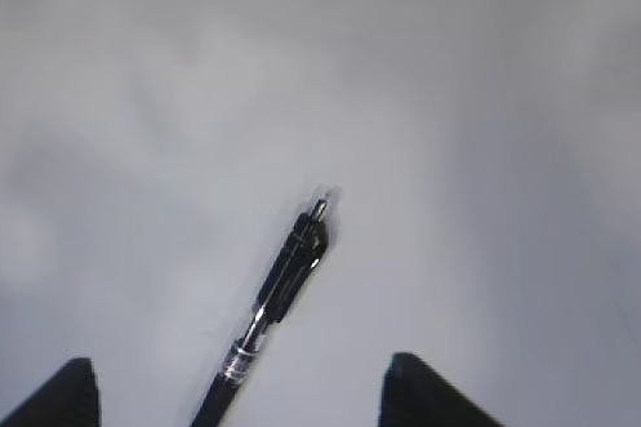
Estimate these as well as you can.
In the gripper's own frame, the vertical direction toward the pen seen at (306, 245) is down.
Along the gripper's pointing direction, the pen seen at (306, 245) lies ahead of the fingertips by 13.0 cm.
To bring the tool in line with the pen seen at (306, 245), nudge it right.
